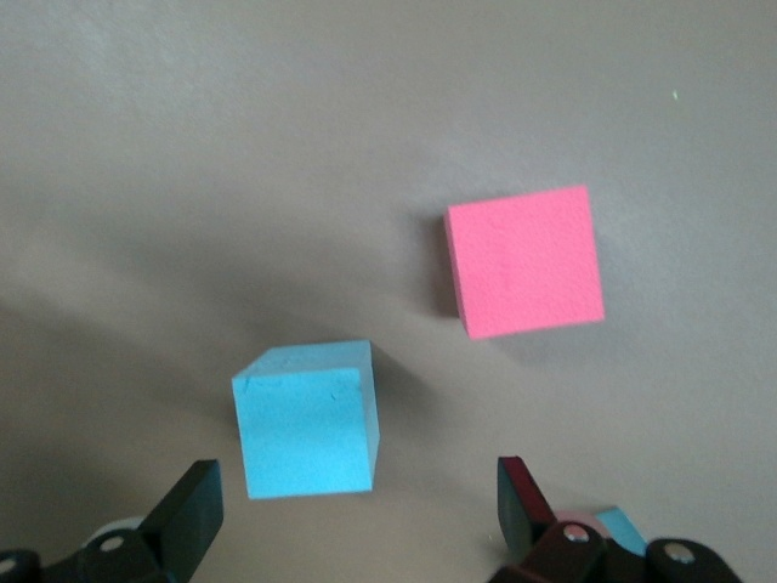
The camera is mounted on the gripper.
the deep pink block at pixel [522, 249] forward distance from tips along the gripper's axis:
5.1 cm
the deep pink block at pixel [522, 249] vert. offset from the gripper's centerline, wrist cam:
up by 7.4 cm
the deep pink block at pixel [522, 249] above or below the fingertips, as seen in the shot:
above
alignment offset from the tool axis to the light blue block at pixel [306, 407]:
left by 2.8 cm, then up by 0.2 cm
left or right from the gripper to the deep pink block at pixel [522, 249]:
right
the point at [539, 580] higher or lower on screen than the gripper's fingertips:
lower
